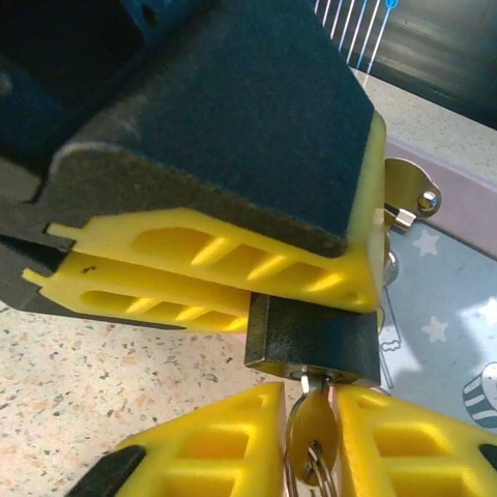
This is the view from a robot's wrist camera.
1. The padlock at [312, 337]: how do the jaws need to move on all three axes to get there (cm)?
Right 0.0 cm, then up 2.2 cm, then back 0.3 cm.
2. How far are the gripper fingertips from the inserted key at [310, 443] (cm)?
Around 1.5 cm.
